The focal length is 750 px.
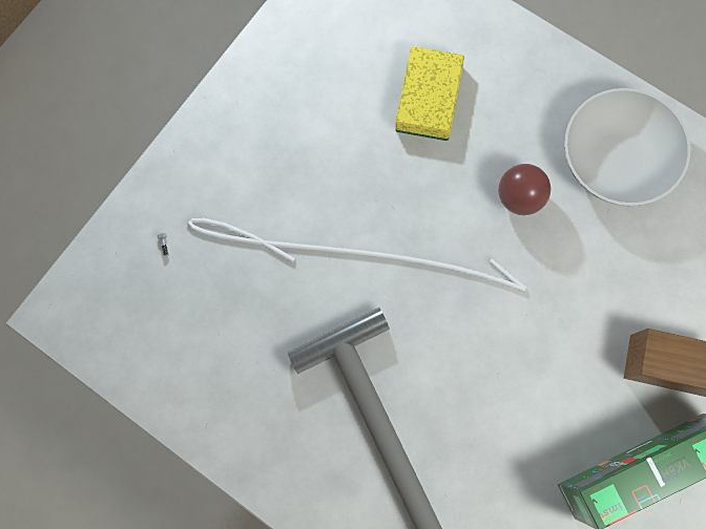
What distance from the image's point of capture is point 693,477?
68.9 cm

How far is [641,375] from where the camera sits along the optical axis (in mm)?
748

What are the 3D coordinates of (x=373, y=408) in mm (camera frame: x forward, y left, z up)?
(784, -21, -150)

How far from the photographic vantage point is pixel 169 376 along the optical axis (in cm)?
82.7

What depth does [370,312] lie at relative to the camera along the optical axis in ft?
2.66

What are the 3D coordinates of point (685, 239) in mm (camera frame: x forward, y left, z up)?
(833, -370, 28)

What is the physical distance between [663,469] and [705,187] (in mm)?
335

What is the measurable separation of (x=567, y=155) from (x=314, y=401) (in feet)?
1.26

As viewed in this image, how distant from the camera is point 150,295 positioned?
2.781ft

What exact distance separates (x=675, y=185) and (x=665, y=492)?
1.063ft

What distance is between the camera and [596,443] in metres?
0.79

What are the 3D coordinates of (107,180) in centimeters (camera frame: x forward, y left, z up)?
(174.1, 56.3, 19.4)

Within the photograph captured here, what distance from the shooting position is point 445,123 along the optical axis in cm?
84.5

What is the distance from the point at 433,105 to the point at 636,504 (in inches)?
18.27

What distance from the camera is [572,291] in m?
0.83

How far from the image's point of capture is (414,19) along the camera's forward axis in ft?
2.97

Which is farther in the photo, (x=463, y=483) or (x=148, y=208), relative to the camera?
(x=148, y=208)

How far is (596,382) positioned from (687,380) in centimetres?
9.5

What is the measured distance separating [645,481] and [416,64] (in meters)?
0.50
